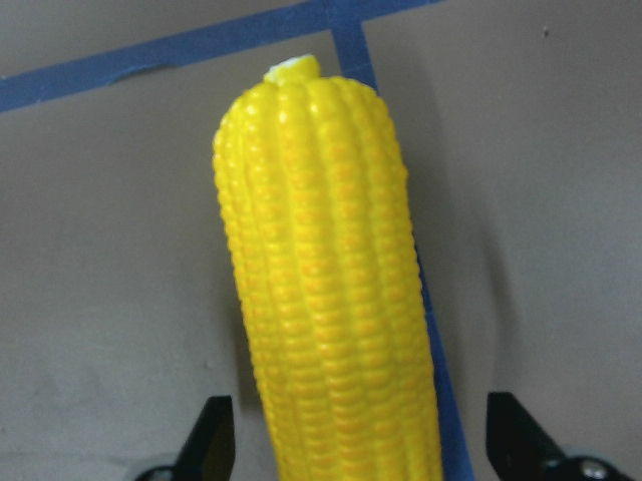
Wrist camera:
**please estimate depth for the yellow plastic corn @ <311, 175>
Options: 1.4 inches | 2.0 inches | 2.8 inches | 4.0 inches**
4.0 inches

